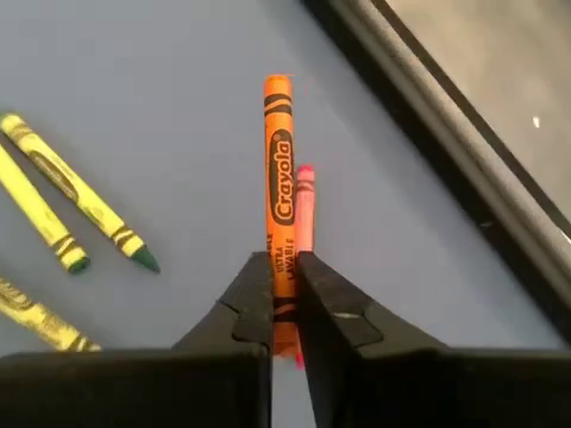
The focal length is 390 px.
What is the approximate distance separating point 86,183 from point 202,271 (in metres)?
0.062

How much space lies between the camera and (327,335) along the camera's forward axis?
0.245 feet

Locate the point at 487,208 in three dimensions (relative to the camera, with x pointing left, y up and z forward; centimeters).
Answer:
(-10.7, 0.3, 21.9)

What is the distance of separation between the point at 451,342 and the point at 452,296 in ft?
0.076

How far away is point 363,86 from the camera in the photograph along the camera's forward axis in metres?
0.231

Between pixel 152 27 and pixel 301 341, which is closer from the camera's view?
pixel 301 341

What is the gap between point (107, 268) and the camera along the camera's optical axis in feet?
0.494

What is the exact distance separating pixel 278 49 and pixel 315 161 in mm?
69

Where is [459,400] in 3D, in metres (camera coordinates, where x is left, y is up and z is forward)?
(-0.016, -0.017, 0.038)

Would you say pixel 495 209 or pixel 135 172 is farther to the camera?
pixel 495 209

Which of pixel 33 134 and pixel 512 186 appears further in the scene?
pixel 512 186

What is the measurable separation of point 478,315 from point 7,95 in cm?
24.7

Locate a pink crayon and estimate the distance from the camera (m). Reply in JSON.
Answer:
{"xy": [306, 203], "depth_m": 0.182}

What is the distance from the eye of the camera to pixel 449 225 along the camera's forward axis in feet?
0.723

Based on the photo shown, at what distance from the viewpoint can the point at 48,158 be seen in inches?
5.85

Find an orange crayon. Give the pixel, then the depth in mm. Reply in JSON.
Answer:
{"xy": [278, 178], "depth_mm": 112}

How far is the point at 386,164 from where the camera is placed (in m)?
0.218

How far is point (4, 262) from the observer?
137mm

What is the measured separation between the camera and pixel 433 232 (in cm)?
21.5
